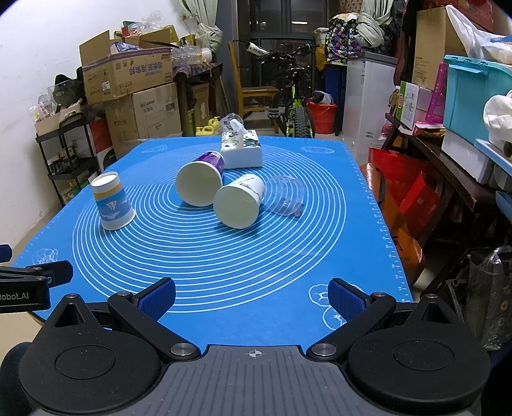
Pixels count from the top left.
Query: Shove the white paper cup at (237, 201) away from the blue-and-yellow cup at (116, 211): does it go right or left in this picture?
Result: right
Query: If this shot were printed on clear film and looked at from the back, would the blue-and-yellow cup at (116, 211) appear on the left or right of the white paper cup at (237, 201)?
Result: right
